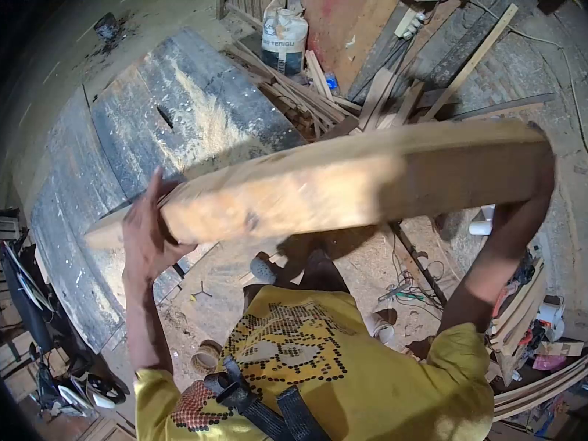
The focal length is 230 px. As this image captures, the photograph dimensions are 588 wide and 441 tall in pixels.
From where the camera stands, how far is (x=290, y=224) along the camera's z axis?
0.757 ft

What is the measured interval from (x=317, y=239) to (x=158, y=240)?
1.219 m

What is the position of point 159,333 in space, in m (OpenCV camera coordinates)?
(-0.242, 0.201, 0.310)

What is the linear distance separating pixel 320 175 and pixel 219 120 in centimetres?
59.0

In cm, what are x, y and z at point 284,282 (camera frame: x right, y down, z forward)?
(-6.8, 41.4, 146.8)

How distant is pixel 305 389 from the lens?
191mm

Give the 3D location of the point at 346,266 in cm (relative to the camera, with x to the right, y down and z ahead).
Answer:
(34.7, 30.9, 146.8)

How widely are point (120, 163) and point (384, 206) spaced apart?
84.3cm

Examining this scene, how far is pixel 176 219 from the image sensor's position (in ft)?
0.899

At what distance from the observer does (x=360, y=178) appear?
17.9 cm

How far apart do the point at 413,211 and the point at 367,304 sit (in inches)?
58.27

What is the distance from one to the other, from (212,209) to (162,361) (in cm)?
30.7

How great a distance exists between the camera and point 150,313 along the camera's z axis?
29.5cm

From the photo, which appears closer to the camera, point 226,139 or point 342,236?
point 226,139

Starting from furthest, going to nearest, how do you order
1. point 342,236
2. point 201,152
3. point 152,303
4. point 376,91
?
point 342,236 → point 376,91 → point 201,152 → point 152,303

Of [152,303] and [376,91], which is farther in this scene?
[376,91]

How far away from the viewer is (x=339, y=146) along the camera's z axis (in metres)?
0.194

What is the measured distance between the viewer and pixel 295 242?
141.8 cm

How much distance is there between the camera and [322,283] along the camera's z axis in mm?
693

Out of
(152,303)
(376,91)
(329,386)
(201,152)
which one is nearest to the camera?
(329,386)

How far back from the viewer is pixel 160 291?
0.624 m

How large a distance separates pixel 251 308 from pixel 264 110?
0.577 metres

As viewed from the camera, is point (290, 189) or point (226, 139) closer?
point (290, 189)
